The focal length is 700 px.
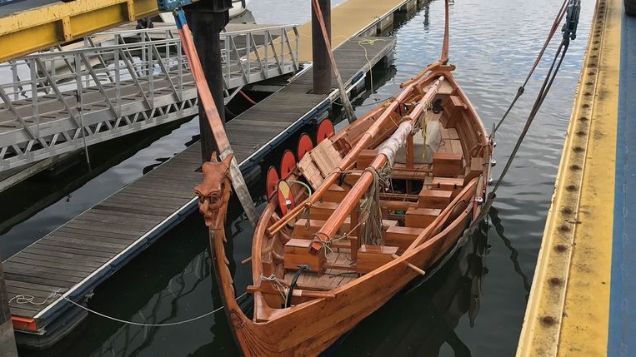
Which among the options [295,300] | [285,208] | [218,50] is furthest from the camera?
[218,50]

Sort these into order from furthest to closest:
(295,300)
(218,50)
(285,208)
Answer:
(218,50) > (285,208) > (295,300)

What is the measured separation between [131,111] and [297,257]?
8.07m

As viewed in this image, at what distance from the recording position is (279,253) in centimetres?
1169

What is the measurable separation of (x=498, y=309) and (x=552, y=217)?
575 cm

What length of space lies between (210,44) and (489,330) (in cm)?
833

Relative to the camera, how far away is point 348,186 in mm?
13882

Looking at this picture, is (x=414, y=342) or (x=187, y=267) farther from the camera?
(x=187, y=267)

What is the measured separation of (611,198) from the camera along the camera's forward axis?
25.1ft

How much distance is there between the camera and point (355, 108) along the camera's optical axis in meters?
24.5

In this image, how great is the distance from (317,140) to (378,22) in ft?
50.6

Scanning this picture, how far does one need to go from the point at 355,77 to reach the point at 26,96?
10946 mm

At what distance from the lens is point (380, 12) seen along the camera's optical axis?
3418 cm

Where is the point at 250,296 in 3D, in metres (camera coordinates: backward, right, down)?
(-12.96, -1.25, 2.19)

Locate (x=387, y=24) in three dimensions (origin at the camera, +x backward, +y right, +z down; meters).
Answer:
(-34.25, 3.35, -7.49)

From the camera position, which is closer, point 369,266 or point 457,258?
point 369,266

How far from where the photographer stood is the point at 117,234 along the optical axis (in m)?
13.2

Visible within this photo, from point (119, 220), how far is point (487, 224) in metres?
7.77

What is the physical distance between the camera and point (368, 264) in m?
10.9

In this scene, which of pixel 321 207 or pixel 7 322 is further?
pixel 321 207

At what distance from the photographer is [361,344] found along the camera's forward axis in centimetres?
1153

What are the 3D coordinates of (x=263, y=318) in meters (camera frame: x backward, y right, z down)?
(-9.48, -0.73, 1.89)

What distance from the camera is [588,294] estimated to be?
6029 millimetres
